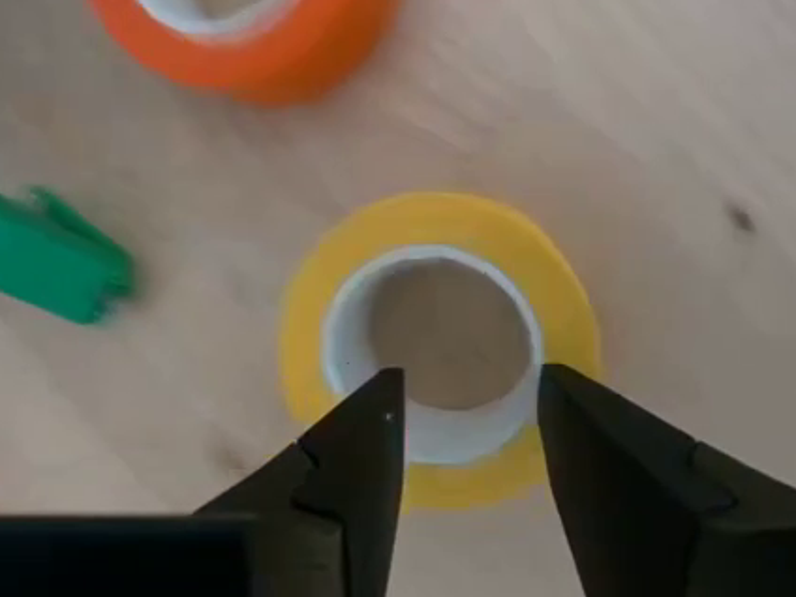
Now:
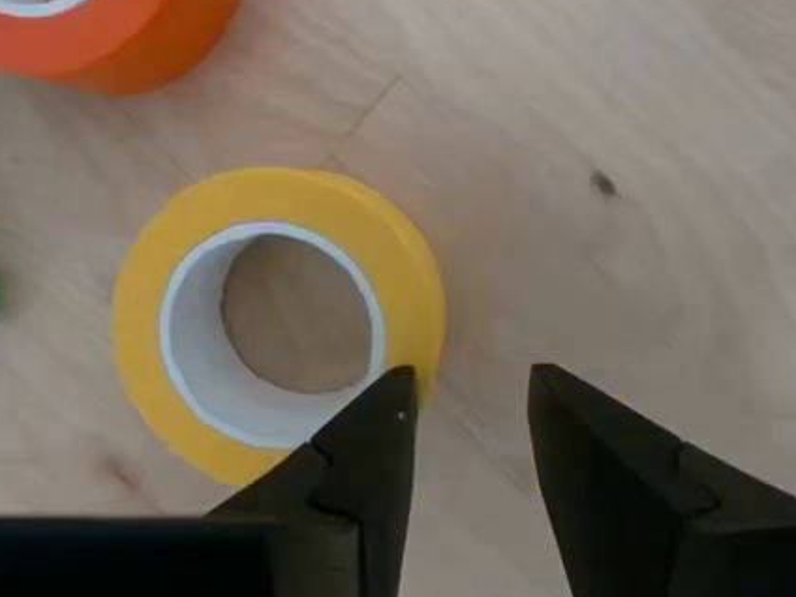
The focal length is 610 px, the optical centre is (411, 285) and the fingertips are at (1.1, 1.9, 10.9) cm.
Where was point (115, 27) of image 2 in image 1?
[283, 49]
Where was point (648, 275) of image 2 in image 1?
[784, 310]
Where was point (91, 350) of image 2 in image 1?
[227, 350]
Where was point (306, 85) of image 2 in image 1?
[445, 104]
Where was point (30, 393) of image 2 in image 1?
[160, 383]
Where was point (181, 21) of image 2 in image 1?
[338, 44]
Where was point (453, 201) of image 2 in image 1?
[584, 225]
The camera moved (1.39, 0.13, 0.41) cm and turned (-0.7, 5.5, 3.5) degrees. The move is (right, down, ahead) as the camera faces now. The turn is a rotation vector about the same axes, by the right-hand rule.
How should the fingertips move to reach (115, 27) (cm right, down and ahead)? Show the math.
Same point in image 1: (283, 49)
Lens distortion: small
With the camera's turn undone = (283, 49) rotated by (0.7, -5.5, -3.5) degrees = (205, 44)
Parallax in x = 205 - 115 = 90 px
Pixels from centre = 205 - 411 = -206 px
Depth = (focal length · move right - pixels from centre · move ahead) / parallax = (610 · 1.39 - (-206) · 0.41) / 90 = (847.9 - (-84.46)) / 90 = 932.36 / 90 = 10.4 cm
Right of the camera = (x - centre x) · depth / focal length = (115 - 411) · 10.4 / 610 = -5.0 cm
Down from the camera = (y - centre y) · depth / focal length = (27 - 285) · 10.4 / 610 = -4.4 cm
From the fingertips = (right, down, depth) - fingertips = (-5.0, -4.4, 10.4) - (1.1, 1.9, 10.9) = (-6.1, -6.3, -0.5) cm
Would closing now pinch that exact spot? no
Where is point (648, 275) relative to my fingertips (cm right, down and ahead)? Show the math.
Same point in image 1: (784, 310)
Lens distortion: small
With the camera's turn undone = (784, 310) rotated by (0.7, -5.5, -3.5) degrees = (708, 282)
Parallax in x = 708 - 648 = 60 px
Pixels from centre = 708 - 411 = 297 px
Depth = (focal length · move right - pixels from centre · move ahead) / parallax = (610 · 1.39 - 297 · 0.41) / 60 = (847.9 - 121.77) / 60 = 726.13 / 60 = 12.1 cm
Right of the camera = (x - centre x) · depth / focal length = (648 - 411) · 12.1 / 610 = 4.7 cm
Down from the camera = (y - centre y) · depth / focal length = (275 - 285) · 12.1 / 610 = -0.2 cm
From the fingertips = (right, down, depth) - fingertips = (4.7, -0.2, 12.1) - (1.1, 1.9, 10.9) = (3.6, -2.1, 1.2) cm
Would closing now pinch that exact spot? no
